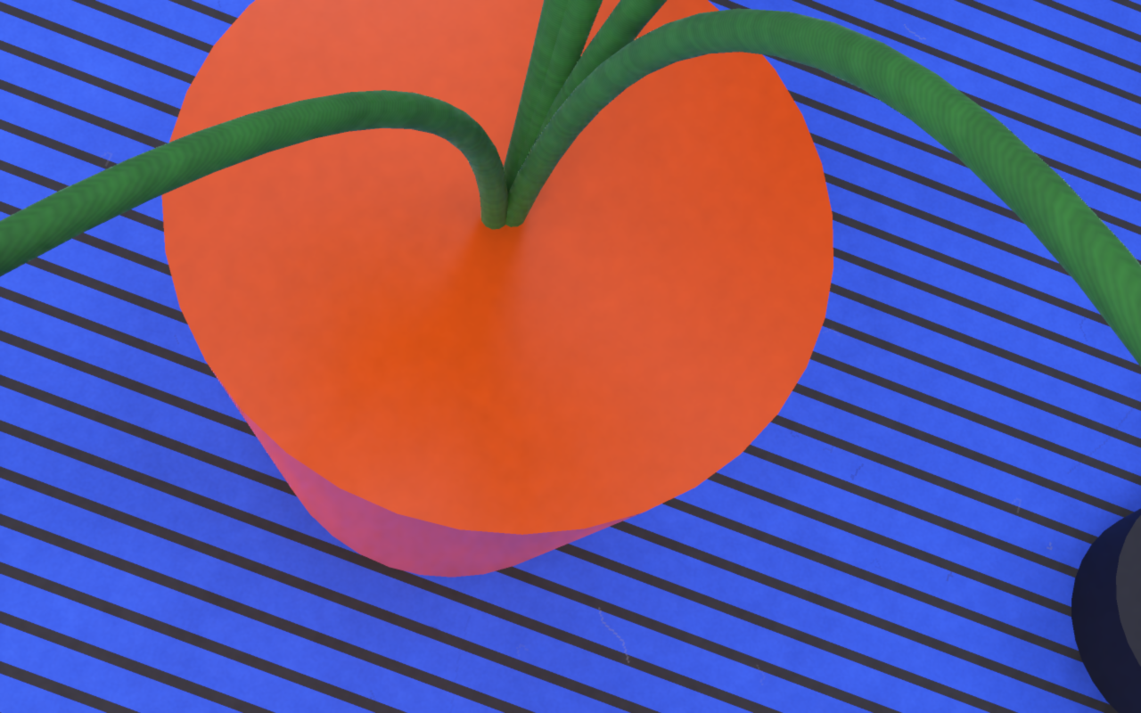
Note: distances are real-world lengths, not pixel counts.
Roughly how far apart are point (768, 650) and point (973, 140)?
0.21 meters

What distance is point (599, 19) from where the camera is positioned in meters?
0.26

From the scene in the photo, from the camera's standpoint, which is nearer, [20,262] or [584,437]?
[20,262]

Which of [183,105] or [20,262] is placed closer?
[20,262]

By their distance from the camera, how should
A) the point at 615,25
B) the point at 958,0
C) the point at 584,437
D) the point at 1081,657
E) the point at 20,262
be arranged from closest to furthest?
the point at 20,262, the point at 615,25, the point at 584,437, the point at 1081,657, the point at 958,0

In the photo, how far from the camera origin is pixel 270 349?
0.759ft

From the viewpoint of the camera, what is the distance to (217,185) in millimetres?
238

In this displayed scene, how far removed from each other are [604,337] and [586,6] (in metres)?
0.06

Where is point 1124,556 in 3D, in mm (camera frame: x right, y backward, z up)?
(105, -319, -38)

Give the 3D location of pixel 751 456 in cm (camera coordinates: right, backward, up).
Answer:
(3.6, -33.4, -2.0)

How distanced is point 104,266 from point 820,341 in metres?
0.14

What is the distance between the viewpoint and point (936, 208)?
1.186 ft

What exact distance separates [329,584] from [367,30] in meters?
0.11

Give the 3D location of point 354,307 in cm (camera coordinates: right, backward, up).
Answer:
(-3.0, -23.5, 0.7)

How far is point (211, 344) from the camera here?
23.0 cm

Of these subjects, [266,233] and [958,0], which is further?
[958,0]

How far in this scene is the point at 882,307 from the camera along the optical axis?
35.1cm

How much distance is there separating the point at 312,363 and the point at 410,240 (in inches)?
0.92

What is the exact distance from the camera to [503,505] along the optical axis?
0.751 feet

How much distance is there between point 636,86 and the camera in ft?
0.84

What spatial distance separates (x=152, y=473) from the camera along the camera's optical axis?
0.31 meters

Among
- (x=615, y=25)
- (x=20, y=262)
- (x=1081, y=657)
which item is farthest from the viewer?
(x=1081, y=657)

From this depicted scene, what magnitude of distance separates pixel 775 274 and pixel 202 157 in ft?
0.39
